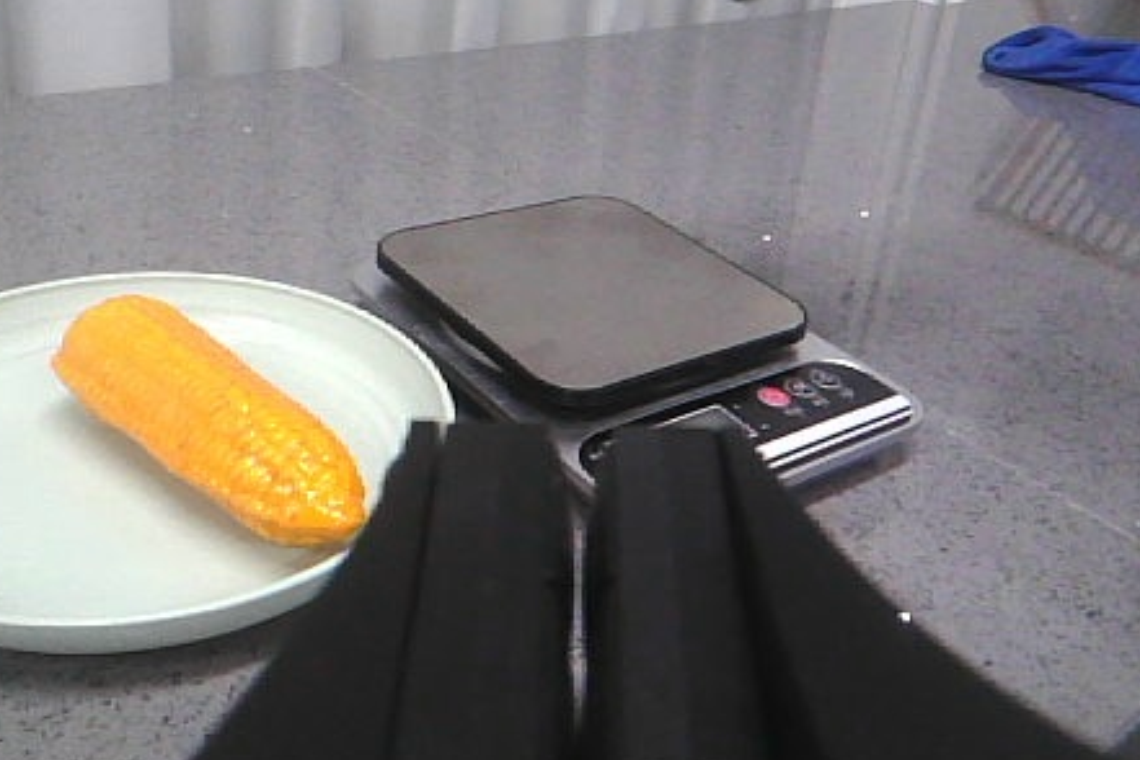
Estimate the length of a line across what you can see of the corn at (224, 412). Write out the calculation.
Actual size ≈ 3.8 cm
Edges: (177, 474), (256, 372)
Size in the image = √((256 - 177)² + (474 - 372)²) = 129 px
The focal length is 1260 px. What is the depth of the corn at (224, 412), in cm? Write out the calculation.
Distance from the camera = focal length · actual size / size in the image = 1260 · 3.8 / 129 = 37.1 cm
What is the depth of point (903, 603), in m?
0.39
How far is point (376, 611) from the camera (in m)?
0.08
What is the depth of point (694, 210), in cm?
67.3
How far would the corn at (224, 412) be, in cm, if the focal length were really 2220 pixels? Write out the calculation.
Distance from the camera = focal length · actual size / size in the image = 2220 · 3.8 / 129 = 65.4 cm
